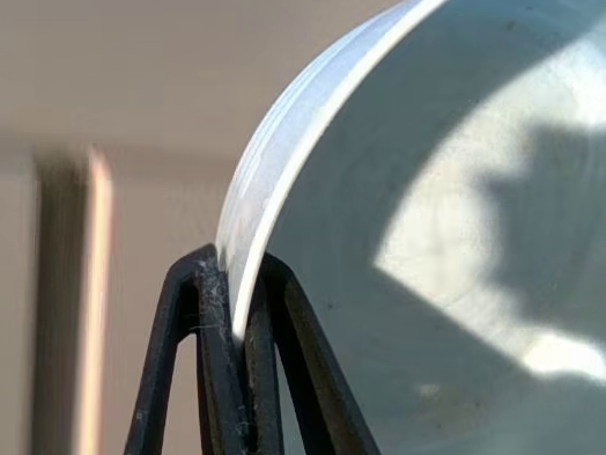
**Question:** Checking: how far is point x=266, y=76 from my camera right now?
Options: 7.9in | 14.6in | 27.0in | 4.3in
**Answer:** 14.6in

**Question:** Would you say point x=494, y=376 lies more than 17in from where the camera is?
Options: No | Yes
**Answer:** No

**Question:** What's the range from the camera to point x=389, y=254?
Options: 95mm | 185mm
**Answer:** 185mm

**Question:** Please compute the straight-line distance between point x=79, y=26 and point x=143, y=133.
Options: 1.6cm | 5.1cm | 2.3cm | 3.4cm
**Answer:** 5.1cm

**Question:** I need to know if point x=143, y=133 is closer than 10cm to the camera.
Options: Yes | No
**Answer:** No

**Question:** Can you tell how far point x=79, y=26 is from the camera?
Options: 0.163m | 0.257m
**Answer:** 0.257m

